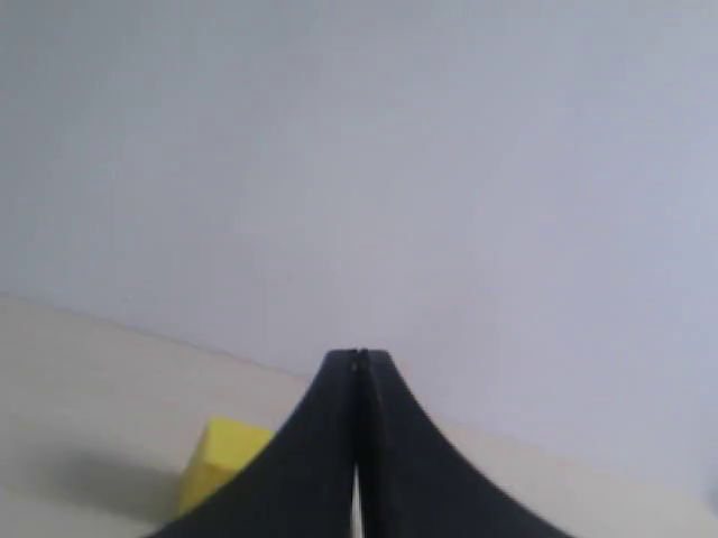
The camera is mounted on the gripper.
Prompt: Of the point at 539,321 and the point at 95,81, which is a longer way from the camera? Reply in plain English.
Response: The point at 539,321 is the more distant one.

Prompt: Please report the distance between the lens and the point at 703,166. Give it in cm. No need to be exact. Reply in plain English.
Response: Roughly 73 cm from the viewpoint.

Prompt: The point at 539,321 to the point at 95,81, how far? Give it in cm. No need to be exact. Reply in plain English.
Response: I get 62 cm.

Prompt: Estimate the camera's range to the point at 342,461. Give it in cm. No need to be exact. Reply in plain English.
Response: Estimated at 8 cm.

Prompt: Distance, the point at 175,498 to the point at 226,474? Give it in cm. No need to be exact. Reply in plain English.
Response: Looks like 7 cm.

